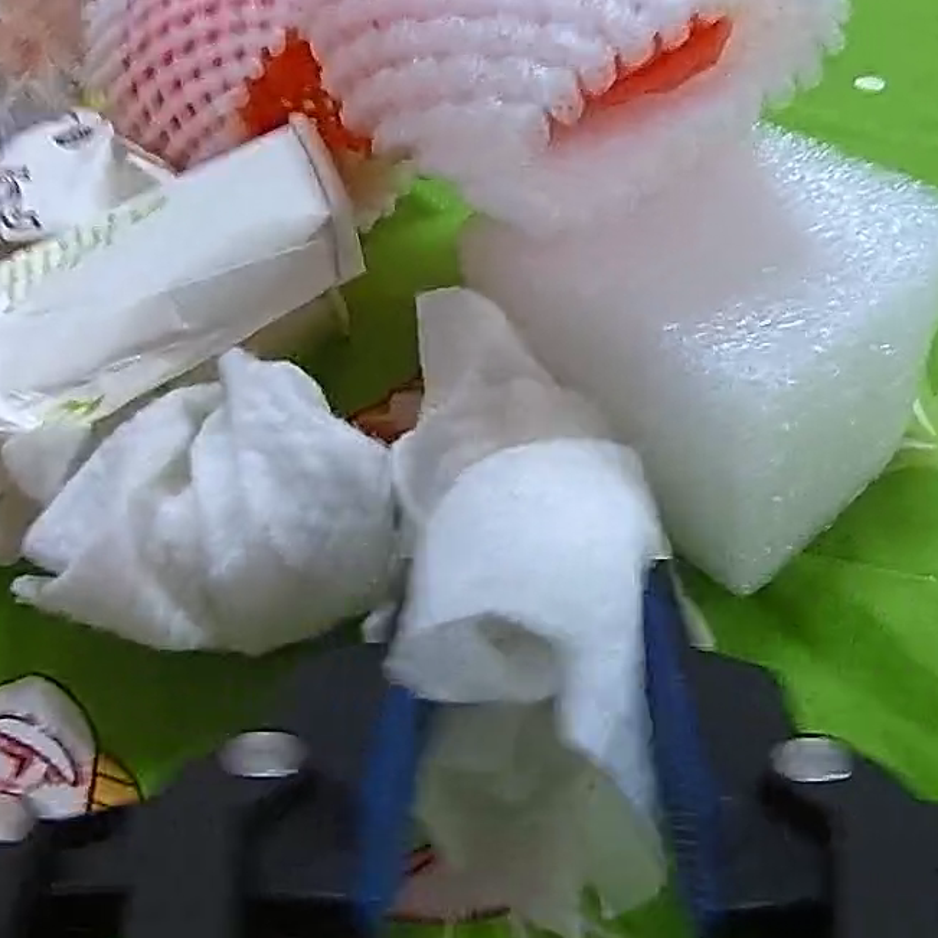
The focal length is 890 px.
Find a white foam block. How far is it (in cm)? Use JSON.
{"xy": [748, 327], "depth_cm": 12.0}
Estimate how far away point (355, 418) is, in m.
0.187
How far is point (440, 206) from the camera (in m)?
0.240
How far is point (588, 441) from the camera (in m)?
0.121
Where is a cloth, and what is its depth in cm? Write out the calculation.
Pixel: (532, 523)
Endpoints: (400, 616), (640, 617)
Size in the image = √((640 − 400)² + (617 − 616)²) = 240 px
Real size ≈ 2.8 cm
Distance = focal length × real size ÷ size in the image = 890 × 2.8 ÷ 240 = 10.4 cm
